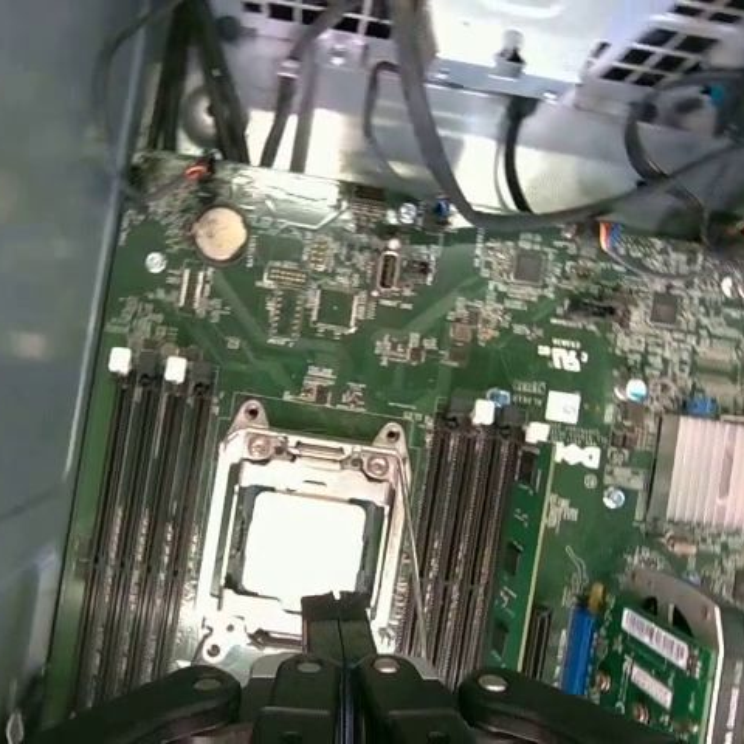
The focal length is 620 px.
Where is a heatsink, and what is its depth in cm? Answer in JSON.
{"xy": [716, 473], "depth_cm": 23.6}
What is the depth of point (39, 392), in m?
0.195
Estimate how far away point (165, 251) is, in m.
0.241
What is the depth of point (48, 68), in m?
0.166
